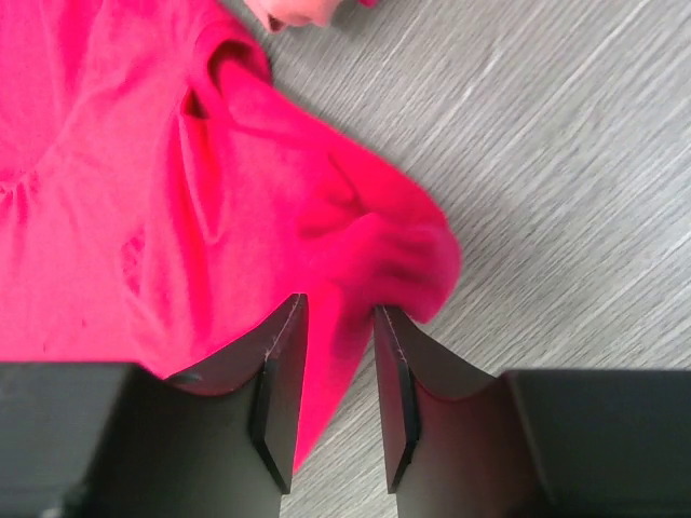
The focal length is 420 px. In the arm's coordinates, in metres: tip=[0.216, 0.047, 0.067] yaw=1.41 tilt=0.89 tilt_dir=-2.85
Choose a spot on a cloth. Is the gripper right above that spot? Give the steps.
Cloth: pixel (174, 199)
Spot straight below the gripper: (352, 304)
Offset right in the image: about -0.115 m
Offset up in the image: about 0.041 m
Image right, in the arm's axes = (cos(yaw), sin(yaw)) = (cos(1.41), sin(1.41)) = (0.160, 0.987)
Image up, in the arm's axes = (-sin(yaw), cos(yaw)) = (-0.987, 0.160)
Move = offset right * image right + offset up * image up = -0.115 * (0.160, 0.987) + 0.041 * (-0.987, 0.160) = (-0.059, -0.107) m
Goal = tip + move = (0.216, 0.047) + (-0.059, -0.107) = (0.157, -0.060) m
Distance to move = sqrt((-0.059)^2 + (-0.107)^2) = 0.122 m
Lined up (within 0.02 m)? 0.122 >= 0.02, so no
